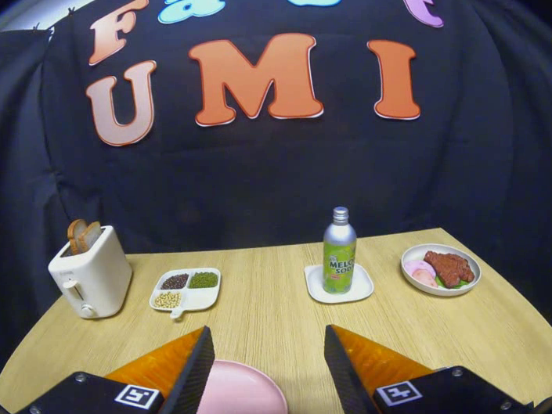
Of the pink plate at (239, 412) and the white toaster at (90, 274), which one is farther from the camera? Answer: white toaster
What depth would a depth sensor at the camera report for the white divided dish at (185, 289)? Use centimeters. Roughly is fine. Answer: 52
What is the true 3D distance from the spot at pixel (207, 393) to the white divided dish at (185, 289)? Use centimeters. Roughly is fine. Answer: 30
Measure how far the pink plate at (239, 412) and the white toaster at (90, 274) are from each other. Use centimeters. Roughly is fine. Answer: 39
